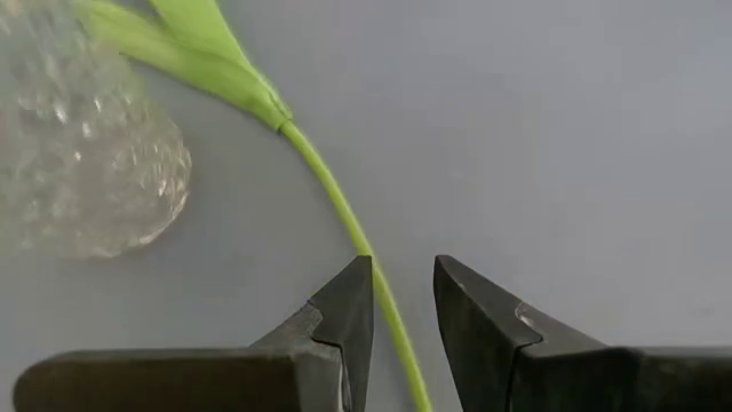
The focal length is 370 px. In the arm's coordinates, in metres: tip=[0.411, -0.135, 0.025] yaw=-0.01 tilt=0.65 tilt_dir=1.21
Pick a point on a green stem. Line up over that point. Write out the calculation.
Green stem: pixel (384, 295)
Going straight down, the gripper lands at: (382, 279)
Gap right in the picture: about 0.000 m
Gap up in the picture: about -0.006 m
Picture right, in the arm's axes = (cos(yaw), sin(yaw)) = (cos(-0.01), sin(-0.01)) = (1.000, -0.010)
Picture up, in the arm's axes = (-sin(yaw), cos(yaw)) = (0.010, 1.000)
Move = gap right * picture right + gap up * picture up = 0.000 * (1.000, -0.010) + (-0.006) * (0.010, 1.000) = (0.000, -0.006) m
Goal = tip + move = (0.411, -0.135) + (0.000, -0.006) = (0.411, -0.141) m
Length of the move = sqrt(0.000^2 + (-0.006)^2) = 0.006 m
Lined up to begin with (within 0.02 m)? 0.006 < 0.02, so yes
